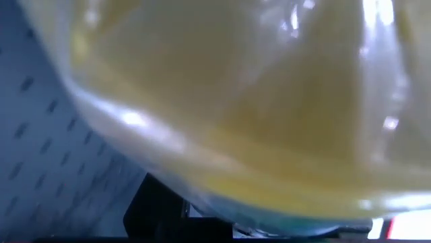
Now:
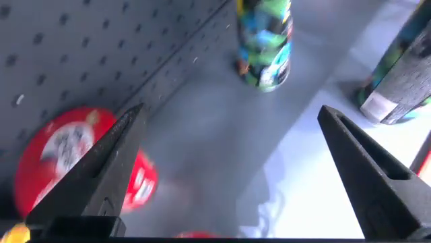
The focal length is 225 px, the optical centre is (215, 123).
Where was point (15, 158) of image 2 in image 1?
out of view
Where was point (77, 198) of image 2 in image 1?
on the gripper
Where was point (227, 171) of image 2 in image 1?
out of view
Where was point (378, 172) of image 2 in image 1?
on the gripper
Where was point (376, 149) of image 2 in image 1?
on the gripper
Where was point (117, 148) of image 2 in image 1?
on the gripper
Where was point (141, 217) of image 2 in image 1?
out of view
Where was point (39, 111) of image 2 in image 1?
out of view
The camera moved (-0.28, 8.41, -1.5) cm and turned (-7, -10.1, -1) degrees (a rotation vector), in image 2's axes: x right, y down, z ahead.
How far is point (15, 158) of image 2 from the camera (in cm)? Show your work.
Same point in image 1: out of view, so can't triangulate
Estimated depth ≈ 21.5 cm
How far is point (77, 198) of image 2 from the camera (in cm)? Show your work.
Same point in image 1: it moves with the camera, so can't triangulate
Estimated depth ≈ 6.8 cm
